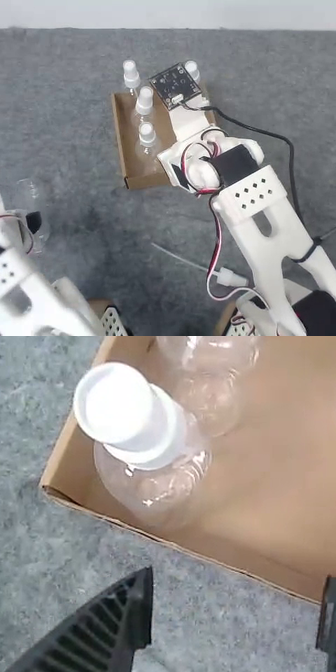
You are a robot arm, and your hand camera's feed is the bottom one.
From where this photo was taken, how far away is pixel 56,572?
27 cm.
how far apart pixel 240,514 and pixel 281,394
8 cm.
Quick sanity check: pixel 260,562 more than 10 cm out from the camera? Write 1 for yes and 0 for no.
1
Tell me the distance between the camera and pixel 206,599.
26 cm.
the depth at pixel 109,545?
27 cm.
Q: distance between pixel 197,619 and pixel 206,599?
1 cm.
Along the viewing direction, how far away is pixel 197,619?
26 cm.
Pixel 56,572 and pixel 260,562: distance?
11 cm.
